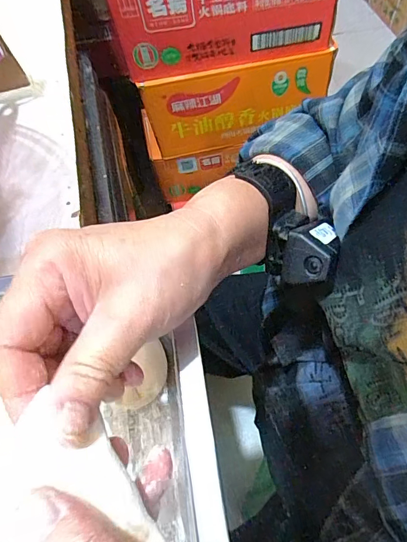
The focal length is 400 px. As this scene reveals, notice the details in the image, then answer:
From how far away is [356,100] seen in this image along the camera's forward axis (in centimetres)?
27.2

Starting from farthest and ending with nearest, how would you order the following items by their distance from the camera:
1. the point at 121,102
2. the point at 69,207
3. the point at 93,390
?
1. the point at 121,102
2. the point at 69,207
3. the point at 93,390

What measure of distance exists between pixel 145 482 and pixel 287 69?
2.840 ft

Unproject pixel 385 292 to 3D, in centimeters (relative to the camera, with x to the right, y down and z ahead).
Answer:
(10.1, 1.1, 20.7)

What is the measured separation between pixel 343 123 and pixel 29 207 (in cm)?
27.8

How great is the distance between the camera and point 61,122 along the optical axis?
0.425 metres

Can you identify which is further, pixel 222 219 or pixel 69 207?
pixel 69 207

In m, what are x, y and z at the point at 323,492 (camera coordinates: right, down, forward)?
(0.093, 0.166, 0.298)

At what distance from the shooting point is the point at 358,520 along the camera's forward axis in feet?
0.889

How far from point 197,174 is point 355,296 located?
2.946 feet

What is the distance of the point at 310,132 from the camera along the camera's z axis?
292 mm

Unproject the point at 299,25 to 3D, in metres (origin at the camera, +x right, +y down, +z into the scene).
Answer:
(0.199, -0.498, 0.760)

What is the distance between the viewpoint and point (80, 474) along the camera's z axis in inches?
6.33

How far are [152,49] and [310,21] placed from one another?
321 mm

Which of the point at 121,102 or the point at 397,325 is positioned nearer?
the point at 397,325

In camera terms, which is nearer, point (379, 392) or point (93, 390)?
point (93, 390)

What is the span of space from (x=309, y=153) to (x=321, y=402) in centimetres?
18.9

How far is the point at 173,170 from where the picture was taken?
3.434 feet

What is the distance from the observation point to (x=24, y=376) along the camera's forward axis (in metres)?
0.168

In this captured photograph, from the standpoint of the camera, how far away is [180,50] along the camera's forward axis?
776 millimetres

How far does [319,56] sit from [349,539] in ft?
2.830

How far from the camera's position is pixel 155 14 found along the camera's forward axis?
71.5cm

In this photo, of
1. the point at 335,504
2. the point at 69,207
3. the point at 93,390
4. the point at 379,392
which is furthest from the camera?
the point at 69,207
